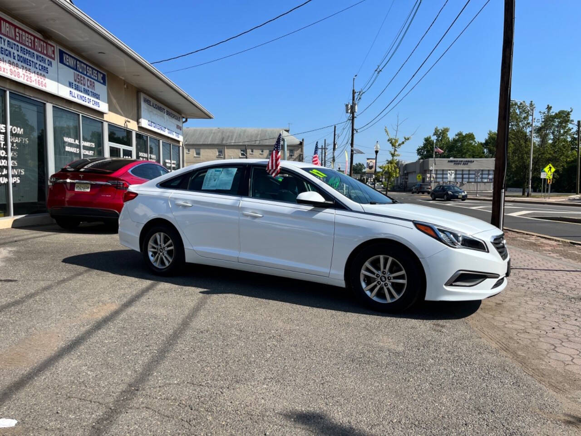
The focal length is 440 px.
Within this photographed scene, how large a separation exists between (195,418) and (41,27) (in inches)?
431

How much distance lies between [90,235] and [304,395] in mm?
7484

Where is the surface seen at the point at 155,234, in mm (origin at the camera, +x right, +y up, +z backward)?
(-1753, -208, -5734)

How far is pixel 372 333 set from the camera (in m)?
3.97

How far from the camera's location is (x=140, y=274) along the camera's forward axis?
5.83m

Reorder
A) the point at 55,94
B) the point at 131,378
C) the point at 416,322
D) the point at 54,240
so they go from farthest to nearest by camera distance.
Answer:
the point at 55,94 → the point at 54,240 → the point at 416,322 → the point at 131,378

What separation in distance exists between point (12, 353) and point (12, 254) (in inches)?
157

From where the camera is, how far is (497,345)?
12.7ft

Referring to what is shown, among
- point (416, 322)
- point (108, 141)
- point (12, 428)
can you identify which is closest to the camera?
point (12, 428)

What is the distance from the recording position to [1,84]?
9.24 metres

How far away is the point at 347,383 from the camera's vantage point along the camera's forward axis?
3.01m

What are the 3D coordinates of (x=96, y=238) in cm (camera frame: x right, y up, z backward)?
(-374, -40, -857)

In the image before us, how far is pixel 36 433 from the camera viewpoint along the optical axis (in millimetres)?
2332

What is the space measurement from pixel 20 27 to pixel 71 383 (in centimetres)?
974

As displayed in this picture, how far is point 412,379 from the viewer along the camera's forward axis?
310cm

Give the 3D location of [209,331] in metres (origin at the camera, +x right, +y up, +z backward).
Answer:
(-0.71, -0.99, -3.87)

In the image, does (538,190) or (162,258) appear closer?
(162,258)

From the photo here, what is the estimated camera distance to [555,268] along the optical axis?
7469 millimetres

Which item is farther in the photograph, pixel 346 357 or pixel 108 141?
pixel 108 141

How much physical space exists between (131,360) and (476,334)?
301cm

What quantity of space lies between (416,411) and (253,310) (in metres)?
2.16

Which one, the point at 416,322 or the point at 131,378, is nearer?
the point at 131,378

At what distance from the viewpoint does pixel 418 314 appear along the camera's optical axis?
4555mm
